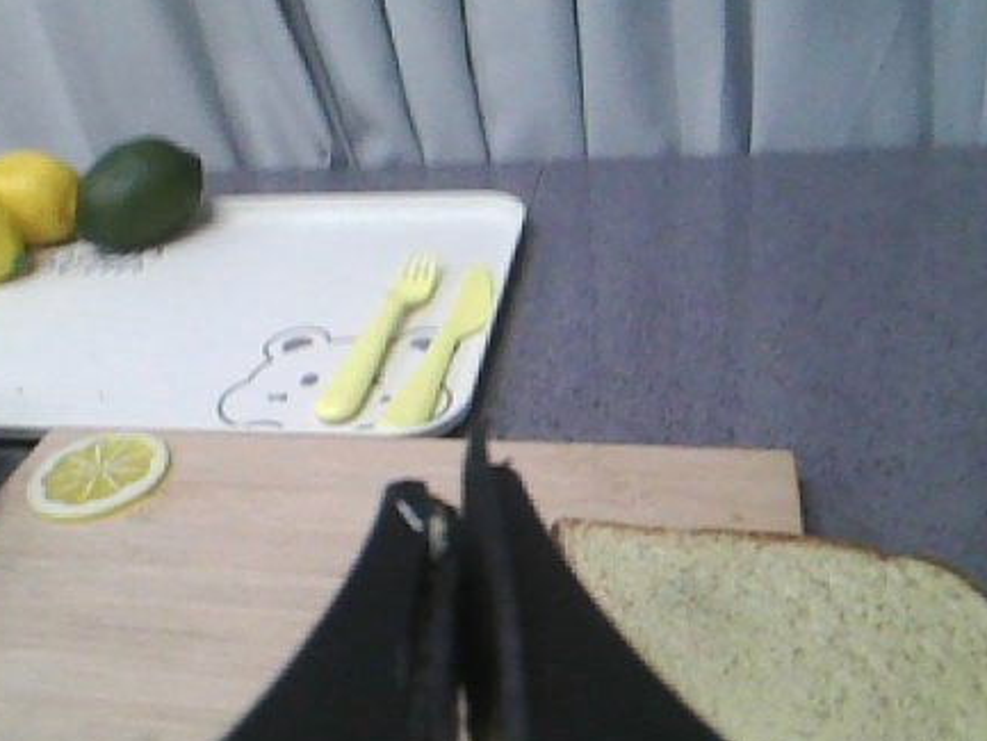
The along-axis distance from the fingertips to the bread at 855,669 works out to 173 mm.
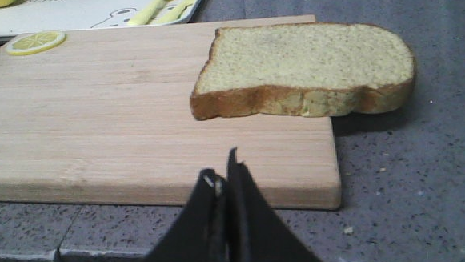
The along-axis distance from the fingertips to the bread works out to 152 mm.
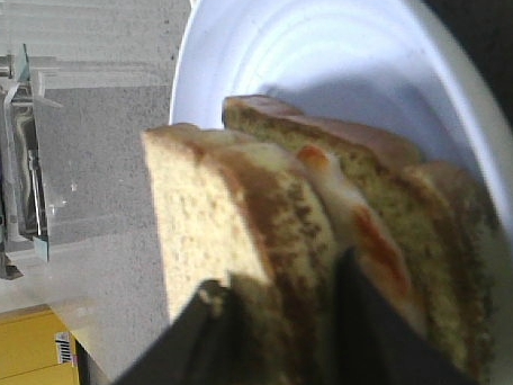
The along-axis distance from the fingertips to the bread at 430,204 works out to 14 mm.
